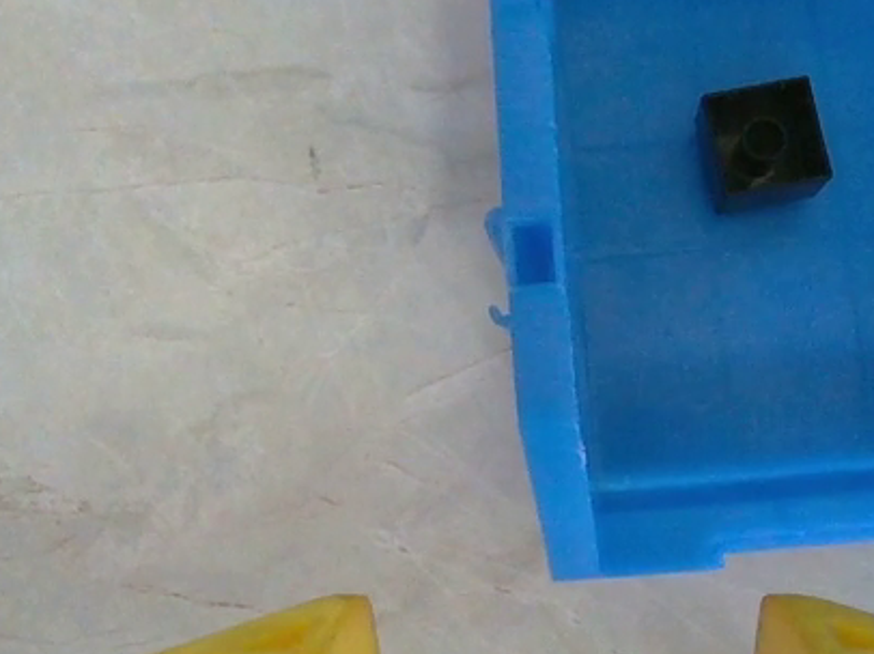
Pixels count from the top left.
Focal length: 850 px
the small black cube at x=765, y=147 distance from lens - 25 cm
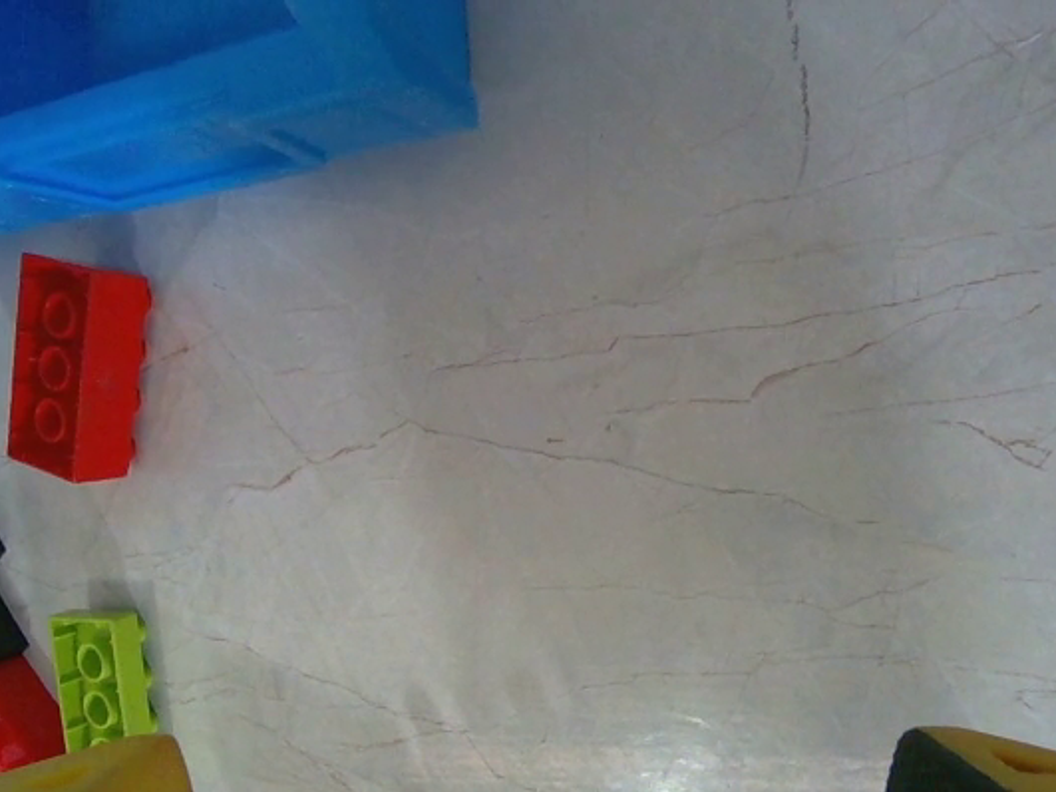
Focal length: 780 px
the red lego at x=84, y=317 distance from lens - 23 cm
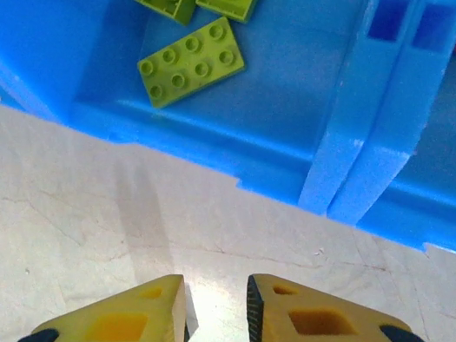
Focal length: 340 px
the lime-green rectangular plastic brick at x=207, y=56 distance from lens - 20 cm
